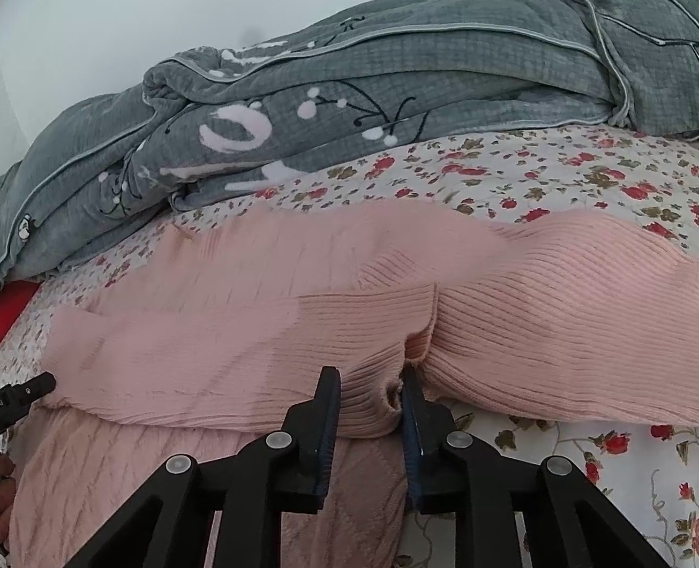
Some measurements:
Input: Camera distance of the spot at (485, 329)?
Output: 127 millimeters.
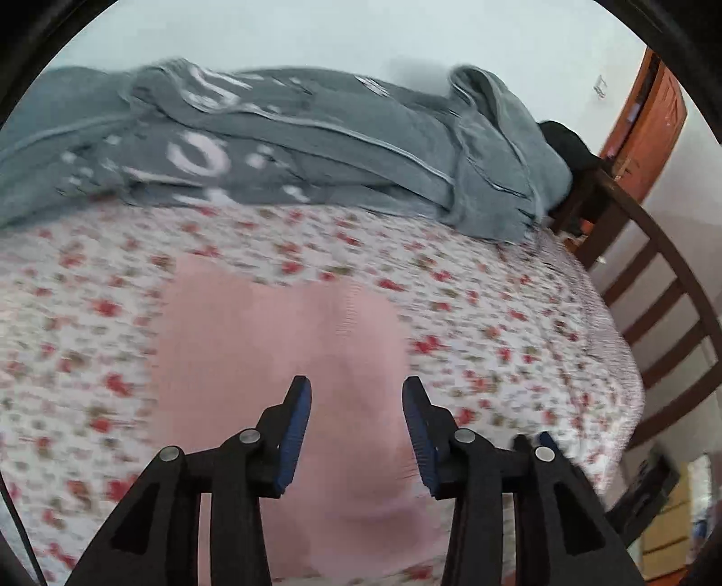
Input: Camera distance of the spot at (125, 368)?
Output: 200 millimeters.
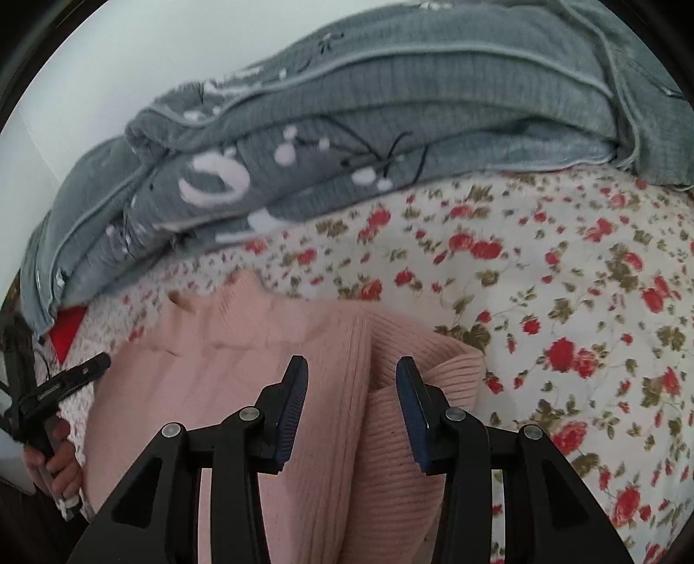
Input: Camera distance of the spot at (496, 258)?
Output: 163 millimeters.
